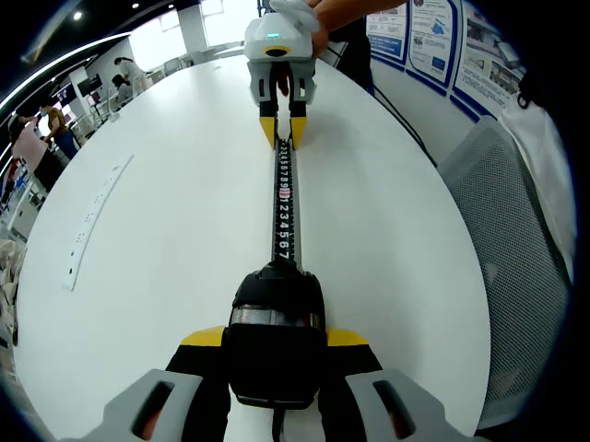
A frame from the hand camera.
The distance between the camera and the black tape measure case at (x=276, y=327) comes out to 78 mm.
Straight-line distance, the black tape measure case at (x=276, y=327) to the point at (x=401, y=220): 189 mm.
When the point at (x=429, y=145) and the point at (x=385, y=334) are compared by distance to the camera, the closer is the point at (x=385, y=334).
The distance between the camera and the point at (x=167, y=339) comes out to 139 mm.
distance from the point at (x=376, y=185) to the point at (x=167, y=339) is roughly 288 mm
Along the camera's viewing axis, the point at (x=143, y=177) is 260 mm out.
